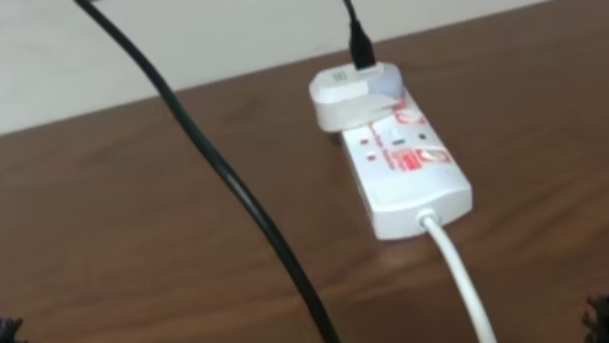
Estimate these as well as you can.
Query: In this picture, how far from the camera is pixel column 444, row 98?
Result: 49 centimetres
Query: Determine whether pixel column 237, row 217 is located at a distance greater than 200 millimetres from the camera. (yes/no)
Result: Yes
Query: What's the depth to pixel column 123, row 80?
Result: 60 centimetres
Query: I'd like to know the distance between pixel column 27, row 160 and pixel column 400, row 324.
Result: 41 centimetres
